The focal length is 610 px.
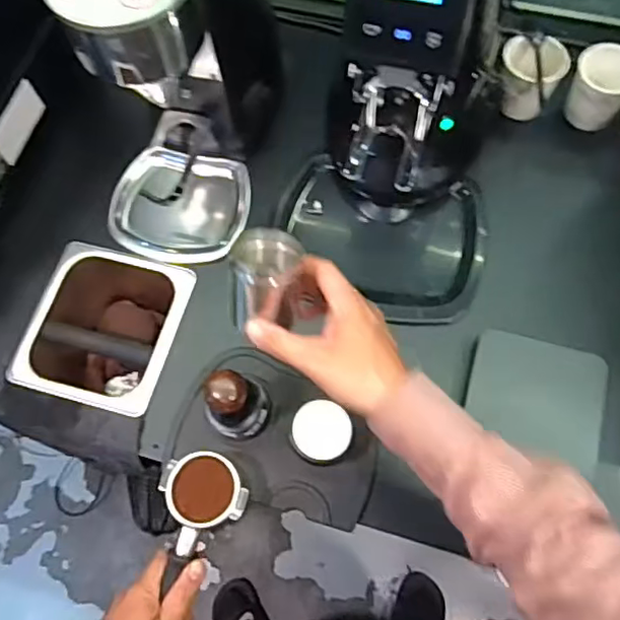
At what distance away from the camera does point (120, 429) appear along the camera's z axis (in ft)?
2.107

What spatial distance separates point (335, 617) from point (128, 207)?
1.107 meters

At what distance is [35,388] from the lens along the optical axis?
25.81 inches

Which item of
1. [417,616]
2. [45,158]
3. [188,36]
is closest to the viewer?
[188,36]

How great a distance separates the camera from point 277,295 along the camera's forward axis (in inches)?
19.52

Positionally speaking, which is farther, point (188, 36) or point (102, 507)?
point (102, 507)

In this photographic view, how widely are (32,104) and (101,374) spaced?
0.342 meters

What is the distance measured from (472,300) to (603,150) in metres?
0.254

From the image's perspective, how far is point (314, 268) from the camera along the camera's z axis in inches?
19.57

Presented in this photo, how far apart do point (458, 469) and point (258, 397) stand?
9.55 inches

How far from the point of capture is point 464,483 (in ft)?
1.353

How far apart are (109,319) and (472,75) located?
1.733 feet

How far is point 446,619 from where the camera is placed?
135.0 cm

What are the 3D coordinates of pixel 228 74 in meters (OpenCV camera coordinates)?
(-0.087, -0.253, 0.648)

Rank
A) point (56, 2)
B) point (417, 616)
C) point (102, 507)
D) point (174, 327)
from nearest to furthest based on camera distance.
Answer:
point (56, 2) → point (174, 327) → point (417, 616) → point (102, 507)

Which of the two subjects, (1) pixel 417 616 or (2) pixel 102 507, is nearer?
(1) pixel 417 616

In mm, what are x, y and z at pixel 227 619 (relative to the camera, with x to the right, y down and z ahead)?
(-185, 694, 1382)

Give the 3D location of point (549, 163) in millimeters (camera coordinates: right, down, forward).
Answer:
(284, -173, 718)

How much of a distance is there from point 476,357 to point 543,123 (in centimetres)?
32.4

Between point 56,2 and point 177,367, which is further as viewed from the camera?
point 177,367

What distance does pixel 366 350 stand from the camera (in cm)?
46.0

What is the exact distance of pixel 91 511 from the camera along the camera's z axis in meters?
1.519

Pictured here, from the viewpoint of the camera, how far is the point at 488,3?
21.87 inches
